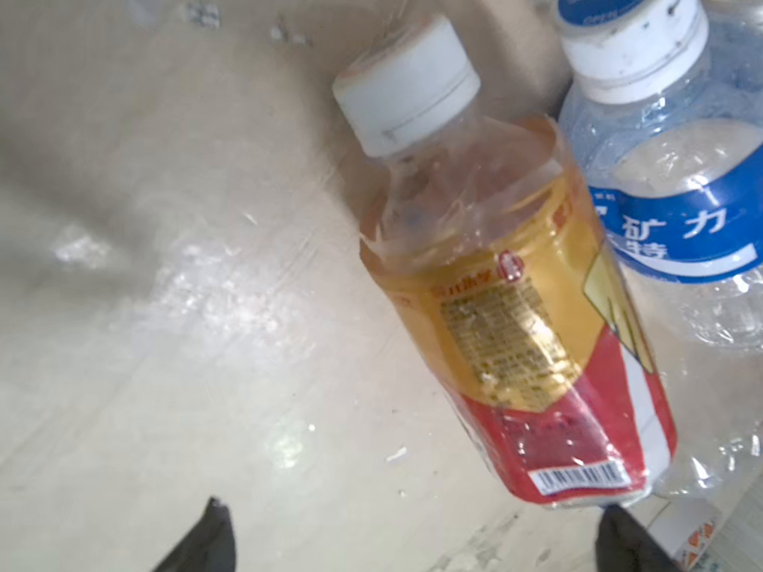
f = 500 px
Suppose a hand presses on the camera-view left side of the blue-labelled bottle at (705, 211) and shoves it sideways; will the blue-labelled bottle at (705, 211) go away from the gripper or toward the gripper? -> away from the gripper
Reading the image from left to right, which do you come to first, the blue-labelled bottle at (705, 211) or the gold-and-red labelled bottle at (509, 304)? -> the gold-and-red labelled bottle
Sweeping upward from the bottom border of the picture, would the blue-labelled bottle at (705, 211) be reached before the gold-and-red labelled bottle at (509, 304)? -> no
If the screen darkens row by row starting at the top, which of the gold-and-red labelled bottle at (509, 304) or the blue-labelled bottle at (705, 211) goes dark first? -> the blue-labelled bottle
